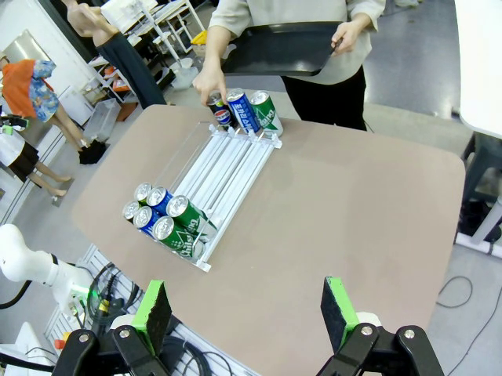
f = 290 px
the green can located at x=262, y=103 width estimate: 4.8 cm
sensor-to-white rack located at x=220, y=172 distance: 76.3 cm
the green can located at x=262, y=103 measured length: 12.2 cm
